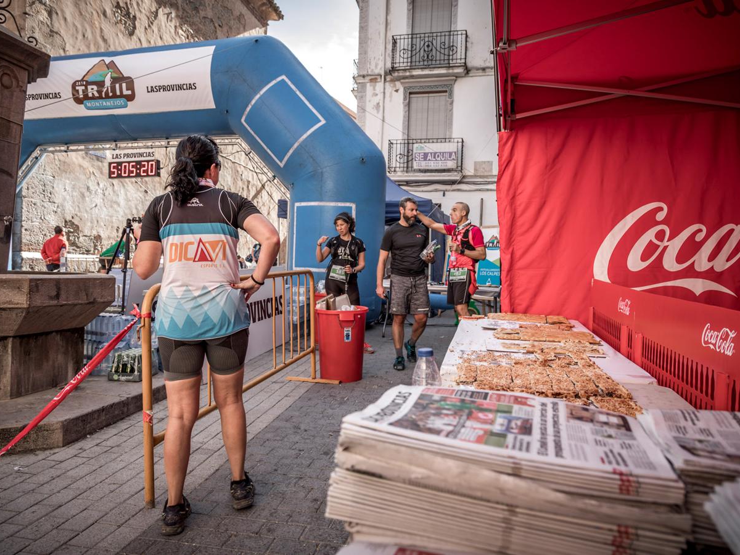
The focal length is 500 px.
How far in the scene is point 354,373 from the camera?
6216 mm

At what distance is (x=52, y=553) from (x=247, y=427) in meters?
2.08

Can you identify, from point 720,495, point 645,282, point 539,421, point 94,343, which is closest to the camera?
point 720,495

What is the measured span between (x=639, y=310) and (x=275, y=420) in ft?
10.8

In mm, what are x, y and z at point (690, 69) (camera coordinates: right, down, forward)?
(2838, -1837, 4445)

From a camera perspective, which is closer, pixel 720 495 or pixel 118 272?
pixel 720 495

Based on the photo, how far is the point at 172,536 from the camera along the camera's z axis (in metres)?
2.77

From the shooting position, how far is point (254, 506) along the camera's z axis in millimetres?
3108

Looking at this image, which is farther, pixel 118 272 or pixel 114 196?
pixel 114 196

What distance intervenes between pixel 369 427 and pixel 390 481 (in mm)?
118

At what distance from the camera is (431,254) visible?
267 inches

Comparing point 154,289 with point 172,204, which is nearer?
point 172,204

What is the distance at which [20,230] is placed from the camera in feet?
52.7

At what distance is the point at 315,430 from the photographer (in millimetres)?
4480

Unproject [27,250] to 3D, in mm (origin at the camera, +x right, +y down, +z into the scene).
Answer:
(-11547, -906, 16502)

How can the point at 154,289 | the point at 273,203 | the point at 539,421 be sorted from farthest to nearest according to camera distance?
the point at 273,203 → the point at 154,289 → the point at 539,421

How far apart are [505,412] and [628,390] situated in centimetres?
115

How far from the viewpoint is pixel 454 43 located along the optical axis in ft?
74.1

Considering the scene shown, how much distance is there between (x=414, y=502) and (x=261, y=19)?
38.6 metres

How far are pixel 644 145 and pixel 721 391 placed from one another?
3.72 meters

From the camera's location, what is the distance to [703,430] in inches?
45.5

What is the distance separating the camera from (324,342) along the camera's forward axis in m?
6.14

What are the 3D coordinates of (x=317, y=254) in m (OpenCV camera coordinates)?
(-0.87, -0.38, 8.21)
